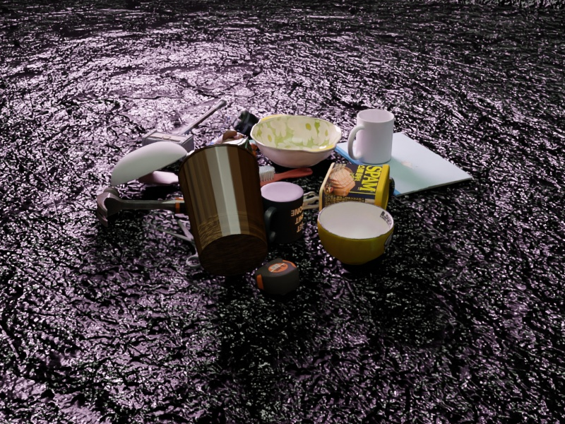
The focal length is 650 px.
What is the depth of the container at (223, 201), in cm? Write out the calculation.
Edge pixels: (214, 145), (233, 275)
True size parallel to the image plane ≈ 20.1 cm
Size in the image = √((233 − 214)² + (275 − 145)²) = 131 px
Distance = focal length × true size / size in the image = 650 × 20.1 / 131 = 99.7 cm
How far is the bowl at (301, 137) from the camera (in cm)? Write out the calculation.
Edge pixels: (250, 133), (339, 140)
True size parallel to the image plane ≈ 18.6 cm
Size in the image = √((339 − 250)² + (140 − 133)²) = 89 px
Distance = focal length × true size / size in the image = 650 × 18.6 / 89 = 135.8 cm
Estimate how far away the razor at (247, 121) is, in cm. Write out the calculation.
Edge pixels: (249, 110), (236, 131)
True size parallel to the image plane ≈ 5.5 cm
Size in the image = √((249 − 236)² + (131 − 110)²) = 25 px
Distance = focal length × true size / size in the image = 650 × 5.5 / 25 = 143.0 cm
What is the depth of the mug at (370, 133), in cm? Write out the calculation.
Edge pixels: (370, 108), (370, 164)
True size parallel to the image plane ≈ 11.3 cm
Size in the image = 164 − 108 = 56 px
Distance = focal length × true size / size in the image = 650 × 11.3 / 56 = 131.2 cm
